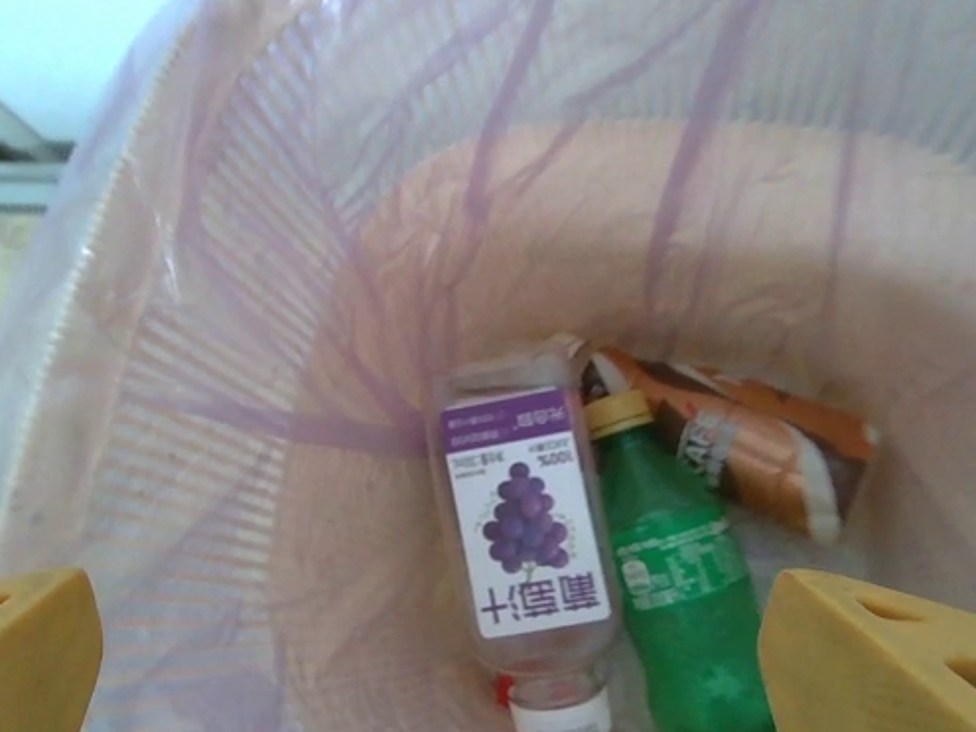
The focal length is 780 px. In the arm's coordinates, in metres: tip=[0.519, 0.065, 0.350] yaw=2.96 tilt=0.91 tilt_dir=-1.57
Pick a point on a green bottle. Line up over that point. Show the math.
Green bottle: at (693, 616)
Where the gripper would land: (573, 652)
Error right in the image ≈ 0.048 m
Error up in the image ≈ 0.014 m
Image right, in the arm's axes = (cos(yaw), sin(yaw)) = (cos(2.96), sin(2.96)) = (-0.984, 0.181)
Image up, in the arm's axes = (-sin(yaw), cos(yaw)) = (-0.181, -0.984)
Move = error right × image right + error up × image up = 0.048 × (-0.984, 0.181) + 0.014 × (-0.181, -0.984) = (-0.050, -0.005) m
Goal = tip + move = (0.519, 0.065) + (-0.050, -0.005) = (0.469, 0.060) m
Length of the move = √((-0.050)² + (-0.005)²) = 0.050 m
Lined up already (within 0.02 m)? 0.050 ≥ 0.02, so no
